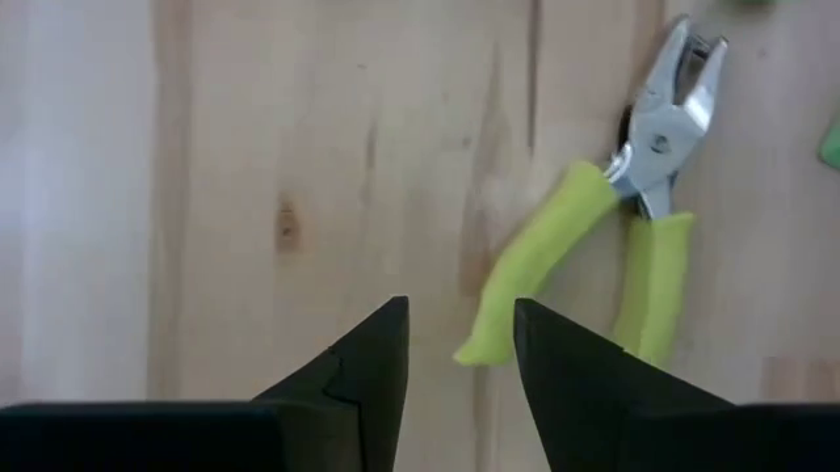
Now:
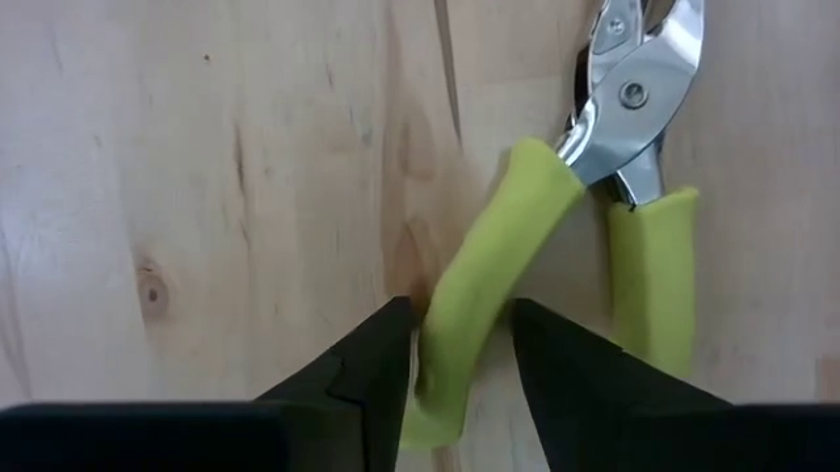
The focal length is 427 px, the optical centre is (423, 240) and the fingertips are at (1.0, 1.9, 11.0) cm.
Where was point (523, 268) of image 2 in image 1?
[564, 253]
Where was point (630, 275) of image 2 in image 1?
[638, 273]
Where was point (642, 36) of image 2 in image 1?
[670, 105]
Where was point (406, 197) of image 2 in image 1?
[485, 190]
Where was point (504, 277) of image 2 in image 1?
[550, 258]
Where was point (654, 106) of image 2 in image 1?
[672, 153]
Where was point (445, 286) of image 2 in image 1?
[504, 261]
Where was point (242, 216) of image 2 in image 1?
[365, 184]
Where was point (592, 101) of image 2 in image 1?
[630, 143]
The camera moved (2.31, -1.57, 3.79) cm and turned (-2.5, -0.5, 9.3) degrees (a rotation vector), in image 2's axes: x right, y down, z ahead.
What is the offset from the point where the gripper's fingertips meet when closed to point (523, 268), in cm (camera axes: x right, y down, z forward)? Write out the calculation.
In image 1: (564, 253)
Lens distortion: small
Without the rotation = (564, 253) rotated by (2.5, 0.5, -9.3) degrees = (567, 211)
Parallax in y = 211 - 268 = -57 px
Pixels from centre = 211 - 240 = -29 px
Depth = (focal length × move down - pixels from centre × move ahead) / parallax = (427 × (-1.57) - (-29) × 3.79) / (-57) = (-670.39 - (-109.91)) / (-57) = -560.48 / (-57) = 9.8 cm
Right of the camera = (x - centre x) × depth / focal length = (523 - 423) × 9.8 / 427 = 2.3 cm
Down from the camera = (y - centre y) × depth / focal length = (268 - 240) × 9.8 / 427 = 0.6 cm
Offset = (right, down, depth) - fingertips = (2.3, 0.6, 9.8) - (1.0, 1.9, 11.0) = (1.3, -1.3, -1.2) cm
Between the fingers? maybe
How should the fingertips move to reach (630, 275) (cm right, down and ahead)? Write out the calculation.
In image 1: (638, 273)
Lens distortion: small
Without the rotation = (638, 273) rotated by (2.5, 0.5, -9.3) degrees = (644, 219)
Parallax in y = 219 - 275 = -56 px
Pixels from centre = 219 - 240 = -21 px
Depth = (focal length × move down - pixels from centre × move ahead) / parallax = (427 × (-1.57) - (-21) × 3.79) / (-56) = (-670.39 - (-79.59)) / (-56) = -590.8 / (-56) = 10.5 cm
Right of the camera = (x - centre x) × depth / focal length = (630 - 423) × 10.5 / 427 = 5.1 cm
Down from the camera = (y - centre y) × depth / focal length = (275 - 240) × 10.5 / 427 = 0.9 cm
Offset = (right, down, depth) - fingertips = (5.1, 0.9, 10.5) - (1.0, 1.9, 11.0) = (4.1, -1.0, -0.5) cm
Between the fingers? maybe
